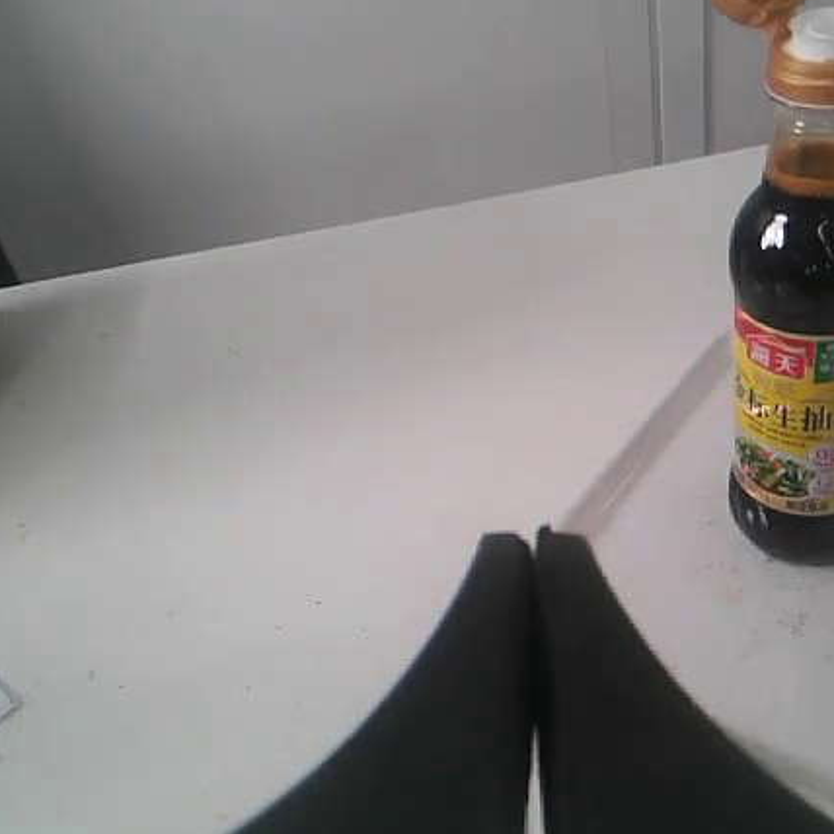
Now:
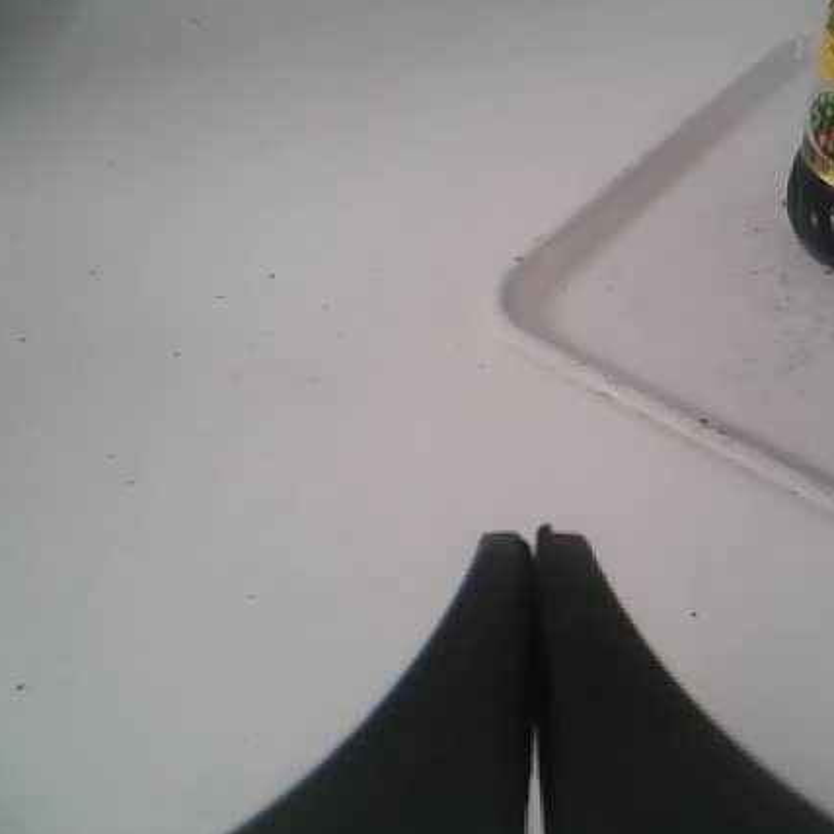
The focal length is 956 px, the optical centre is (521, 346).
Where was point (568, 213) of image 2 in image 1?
[556, 516]
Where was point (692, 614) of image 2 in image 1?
out of view
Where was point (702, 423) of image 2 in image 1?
hidden
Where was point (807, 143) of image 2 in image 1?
[736, 466]
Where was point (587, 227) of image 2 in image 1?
[573, 532]
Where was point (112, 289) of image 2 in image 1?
[191, 627]
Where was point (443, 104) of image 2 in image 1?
[445, 415]
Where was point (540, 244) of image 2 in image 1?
hidden
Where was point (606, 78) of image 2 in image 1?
[577, 379]
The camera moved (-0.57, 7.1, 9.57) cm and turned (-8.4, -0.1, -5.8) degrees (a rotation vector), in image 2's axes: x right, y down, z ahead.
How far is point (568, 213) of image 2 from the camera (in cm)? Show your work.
Same point in image 1: (556, 516)
Lens distortion: small
With the camera's turn undone = (556, 516) rotated by (8.4, 0.1, 5.8) degrees = (547, 377)
Parallax in y = 377 - 213 = 164 px
Pixels from centre = 377 - 346 = 31 px
Depth = (focal length * move down - pixels from centre * move ahead) / parallax = (956 * 7.1 - 31 * 9.57) / 164 = (6787.6 - 296.67) / 164 = 6490.93 / 164 = 39.6 cm
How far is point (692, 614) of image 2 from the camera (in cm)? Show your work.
Same point in image 1: out of view, so can't triangulate
Depth: about 25.9 cm
